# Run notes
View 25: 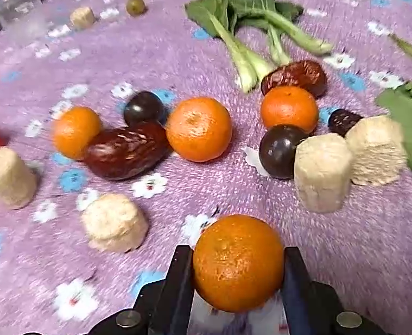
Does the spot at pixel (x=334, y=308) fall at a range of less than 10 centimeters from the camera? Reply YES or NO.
YES.
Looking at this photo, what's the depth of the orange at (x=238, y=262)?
10.4 centimeters.
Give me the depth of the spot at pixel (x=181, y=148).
18.3 centimeters.
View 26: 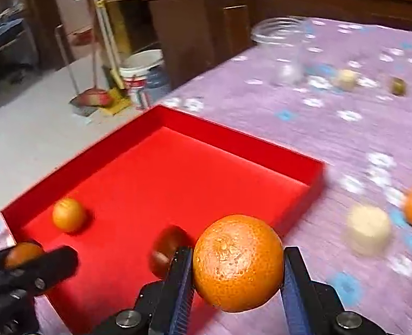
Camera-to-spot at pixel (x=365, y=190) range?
28.2 centimeters.
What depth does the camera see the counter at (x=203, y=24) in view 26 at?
151.1 centimeters.
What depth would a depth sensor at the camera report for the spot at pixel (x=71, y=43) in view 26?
384.3 centimeters.
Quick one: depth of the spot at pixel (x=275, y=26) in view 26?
43.4 centimeters.
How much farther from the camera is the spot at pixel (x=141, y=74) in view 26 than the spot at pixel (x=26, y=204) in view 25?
167.7 centimeters.
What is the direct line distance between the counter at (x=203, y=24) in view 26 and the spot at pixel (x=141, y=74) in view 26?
53.2 centimeters.
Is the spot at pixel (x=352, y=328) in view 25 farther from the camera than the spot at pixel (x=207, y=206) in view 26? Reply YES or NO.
NO.
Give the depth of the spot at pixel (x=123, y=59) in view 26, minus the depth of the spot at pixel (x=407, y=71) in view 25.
194.9 centimeters.
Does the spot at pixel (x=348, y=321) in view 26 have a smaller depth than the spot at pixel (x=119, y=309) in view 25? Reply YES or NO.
YES.
